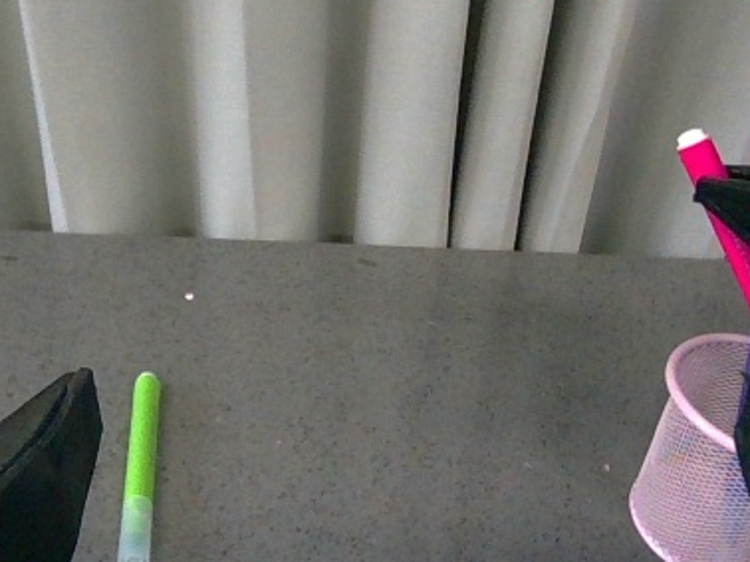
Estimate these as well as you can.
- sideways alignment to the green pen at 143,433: left 12.1 cm
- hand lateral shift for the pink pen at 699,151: right 13.5 cm
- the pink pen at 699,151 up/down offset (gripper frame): down 5.8 cm
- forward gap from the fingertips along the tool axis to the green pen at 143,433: 26.1 cm
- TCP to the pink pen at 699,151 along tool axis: 21.2 cm
